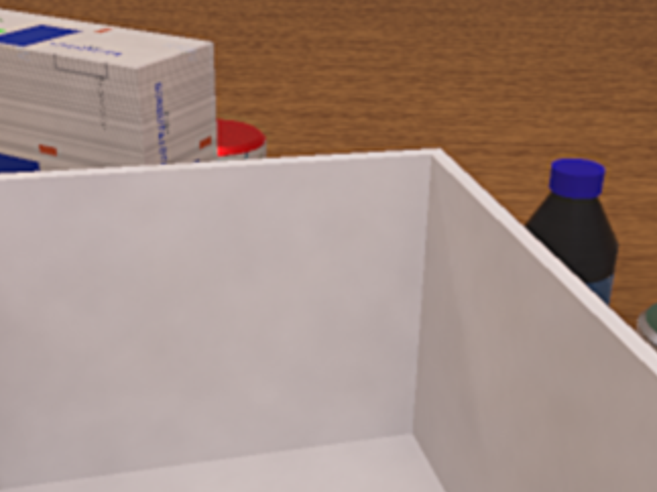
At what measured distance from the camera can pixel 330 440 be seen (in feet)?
1.81

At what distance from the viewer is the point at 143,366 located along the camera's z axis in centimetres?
50.4

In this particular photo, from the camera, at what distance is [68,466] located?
51.7cm

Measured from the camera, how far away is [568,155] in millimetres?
1035

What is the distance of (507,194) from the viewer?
3.045ft

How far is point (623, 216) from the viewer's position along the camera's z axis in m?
0.88

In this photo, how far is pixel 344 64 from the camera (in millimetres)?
1363

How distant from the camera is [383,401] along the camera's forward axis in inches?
21.61
